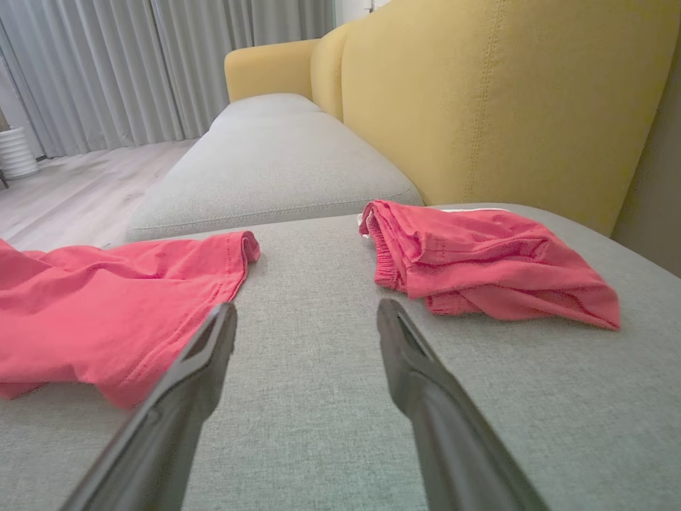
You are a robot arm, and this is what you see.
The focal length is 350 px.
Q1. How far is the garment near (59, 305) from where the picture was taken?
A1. The camera is 235 millimetres from the garment near (59, 305).

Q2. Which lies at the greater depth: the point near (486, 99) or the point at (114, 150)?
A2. It would be the point at (114, 150).

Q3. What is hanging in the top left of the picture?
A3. Grey curtains

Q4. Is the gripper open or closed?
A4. Open

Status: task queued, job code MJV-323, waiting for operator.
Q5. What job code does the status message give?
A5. MJV-323

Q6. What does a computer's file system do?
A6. It organises how files are stored and found on a storage device.

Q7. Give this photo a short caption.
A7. Gripper above a sofa with clothes

